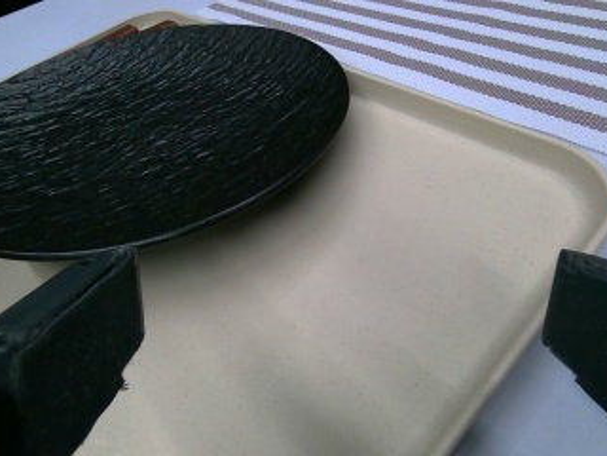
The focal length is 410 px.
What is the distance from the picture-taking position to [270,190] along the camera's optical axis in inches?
6.58

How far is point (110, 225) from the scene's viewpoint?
0.548ft

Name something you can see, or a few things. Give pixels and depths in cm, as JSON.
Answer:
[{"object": "plate", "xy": [135, 122], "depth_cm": 22.9}, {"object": "bare tray", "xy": [374, 285], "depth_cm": 15.4}]

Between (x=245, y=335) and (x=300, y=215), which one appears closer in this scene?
(x=245, y=335)

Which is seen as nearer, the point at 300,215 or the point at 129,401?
the point at 129,401

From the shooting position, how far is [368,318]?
146 millimetres

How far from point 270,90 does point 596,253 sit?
0.169 meters

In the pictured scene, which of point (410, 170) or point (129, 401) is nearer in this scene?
point (129, 401)

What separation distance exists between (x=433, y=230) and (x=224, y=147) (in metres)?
0.105

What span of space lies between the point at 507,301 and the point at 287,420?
0.084 metres

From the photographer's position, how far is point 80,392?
65mm

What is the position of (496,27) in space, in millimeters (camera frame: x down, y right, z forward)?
(-128, 123, 262)

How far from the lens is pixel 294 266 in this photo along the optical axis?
0.166 metres

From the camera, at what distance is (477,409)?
0.116 meters

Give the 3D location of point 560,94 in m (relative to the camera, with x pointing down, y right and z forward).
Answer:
(-0.068, 0.132, 0.210)

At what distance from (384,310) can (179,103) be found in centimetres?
16.7

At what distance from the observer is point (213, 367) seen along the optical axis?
145 mm

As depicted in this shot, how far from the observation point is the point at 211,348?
0.150 m
